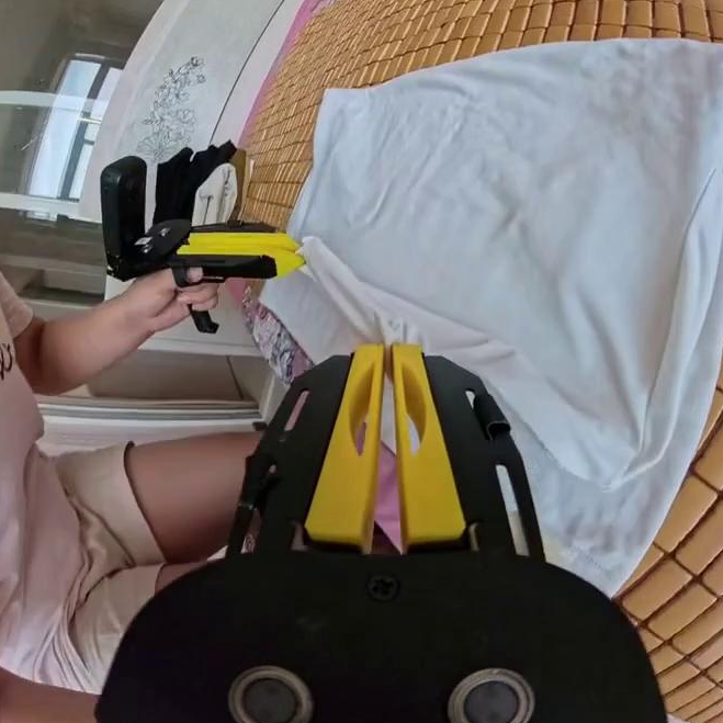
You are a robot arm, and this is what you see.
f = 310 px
The distance from the camera to the spot at (346, 211) is 292 mm.
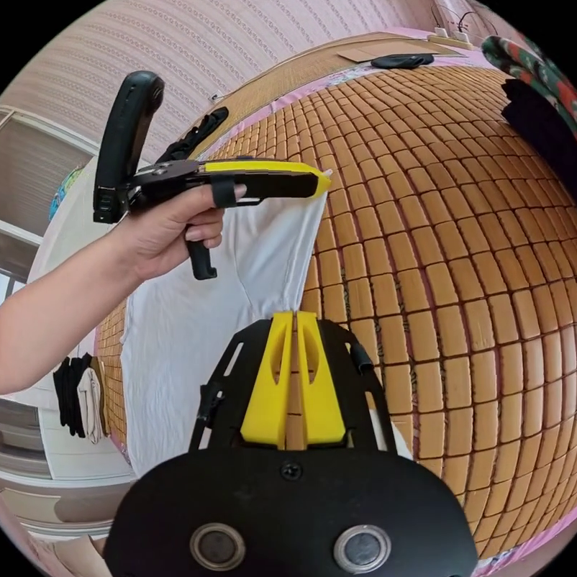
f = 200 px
The distance from the camera to the spot at (434, 208) is 152 mm.
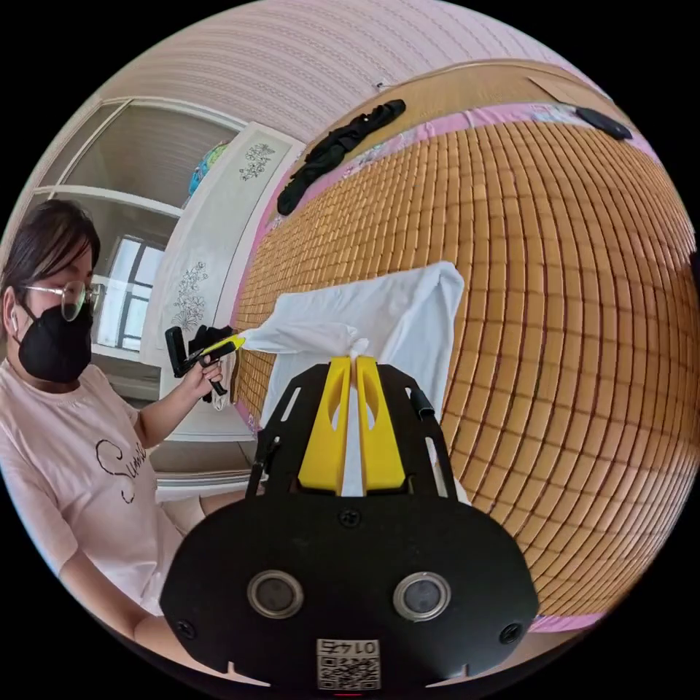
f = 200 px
The distance from the camera to the spot at (442, 300) is 231 mm.
